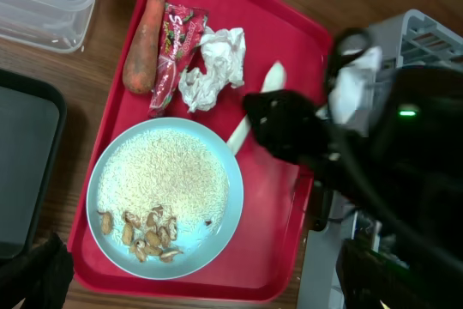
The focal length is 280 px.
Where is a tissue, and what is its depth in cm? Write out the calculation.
Location: (222, 43)
Endpoints: (209, 109), (214, 32)
Size in the image = √((214 − 209)² + (109 − 32)²) = 77 px
Physical size ≈ 8.8 cm
Depth = focal length × physical size / size in the image = 280 × 8.8 / 77 = 32.0 cm
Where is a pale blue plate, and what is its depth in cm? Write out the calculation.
Location: (153, 269)
Endpoints: (165, 118), (165, 279)
Size in the image = 279 − 118 = 161 px
Physical size ≈ 18.5 cm
Depth = focal length × physical size / size in the image = 280 × 18.5 / 161 = 32.2 cm
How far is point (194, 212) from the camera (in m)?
0.344
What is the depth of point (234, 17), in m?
0.374
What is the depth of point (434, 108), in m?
0.172
